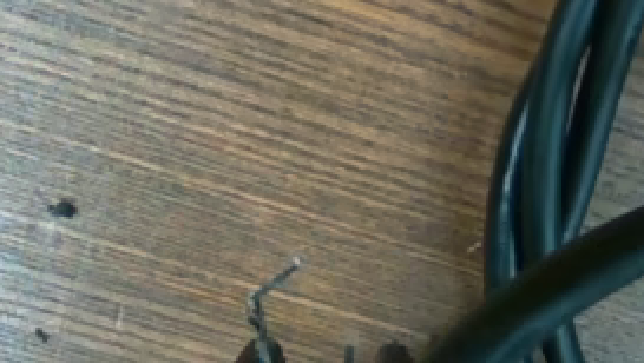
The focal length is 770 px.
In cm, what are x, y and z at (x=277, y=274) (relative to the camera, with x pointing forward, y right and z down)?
(12.7, -0.7, 1.5)

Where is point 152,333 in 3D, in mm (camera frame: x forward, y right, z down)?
(131, -28, 25)

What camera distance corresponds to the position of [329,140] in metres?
0.119

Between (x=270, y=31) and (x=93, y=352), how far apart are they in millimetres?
62

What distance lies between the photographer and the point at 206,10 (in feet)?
0.372

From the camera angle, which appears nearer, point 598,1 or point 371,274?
point 598,1

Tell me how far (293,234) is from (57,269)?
0.039 m

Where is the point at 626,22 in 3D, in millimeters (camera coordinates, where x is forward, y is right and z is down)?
(104, 42, -22)

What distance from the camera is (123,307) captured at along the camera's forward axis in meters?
0.129

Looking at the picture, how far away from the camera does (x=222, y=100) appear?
118 millimetres

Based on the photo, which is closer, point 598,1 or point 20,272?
point 598,1

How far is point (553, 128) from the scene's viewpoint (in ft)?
0.357

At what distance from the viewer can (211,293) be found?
12.8cm

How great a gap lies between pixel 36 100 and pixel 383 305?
64 mm

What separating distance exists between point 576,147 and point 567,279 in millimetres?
30

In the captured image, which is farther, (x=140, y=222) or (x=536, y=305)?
(x=140, y=222)

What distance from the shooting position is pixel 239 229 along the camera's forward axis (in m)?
0.124

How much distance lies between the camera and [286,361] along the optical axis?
132mm

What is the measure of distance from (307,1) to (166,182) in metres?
0.036

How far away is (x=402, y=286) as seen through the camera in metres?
0.127

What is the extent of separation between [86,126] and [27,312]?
0.112ft
